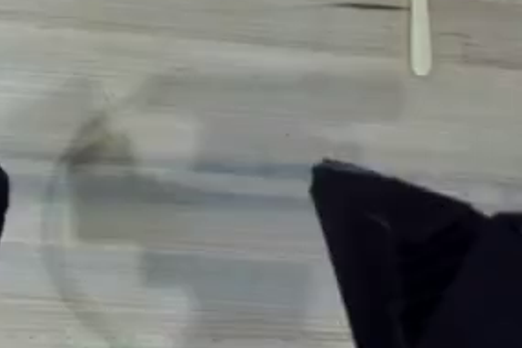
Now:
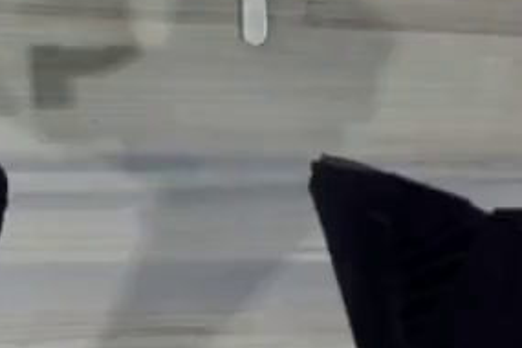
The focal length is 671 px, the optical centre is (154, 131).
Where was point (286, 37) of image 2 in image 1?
[446, 72]
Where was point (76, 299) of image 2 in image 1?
[261, 297]
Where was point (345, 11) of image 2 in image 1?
[494, 53]
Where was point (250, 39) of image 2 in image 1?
[417, 72]
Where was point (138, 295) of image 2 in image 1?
[316, 297]
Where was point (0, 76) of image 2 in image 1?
[216, 91]
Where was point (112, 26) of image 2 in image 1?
[306, 55]
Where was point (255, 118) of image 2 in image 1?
[421, 139]
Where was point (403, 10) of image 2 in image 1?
out of view
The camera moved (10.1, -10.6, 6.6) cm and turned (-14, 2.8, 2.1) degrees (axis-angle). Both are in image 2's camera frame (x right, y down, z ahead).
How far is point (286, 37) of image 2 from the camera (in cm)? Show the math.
In image 1: (446, 72)
Lens distortion: small
Corrected for the turn = (446, 72) rotated by (14, -2.8, -2.1) degrees = (417, -108)
Shift in y = -108 - 37 = -145 px
Pixels from centre = -108 - 131 = -239 px
Depth = (focal length × move down - pixels from centre × move ahead) / shift = (671 × (-10.6) - (-239) × 6.6) / (-145) = (-7112.6 - (-1577.4)) / (-145) = -5535.2 / (-145) = 38.2 cm
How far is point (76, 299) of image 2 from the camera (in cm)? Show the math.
In image 1: (261, 297)
Lens distortion: small
Corrected for the turn = (261, 297) rotated by (14, -2.8, -2.1) degrees = (228, 126)
Shift in y = 126 - 299 = -173 px
Pixels from centre = 126 - 131 = -5 px
Depth = (focal length × move down - pixels from centre × move ahead) / shift = (671 × (-10.6) - (-5) × 6.6) / (-173) = (-7112.6 - (-33)) / (-173) = -7079.6 / (-173) = 40.9 cm
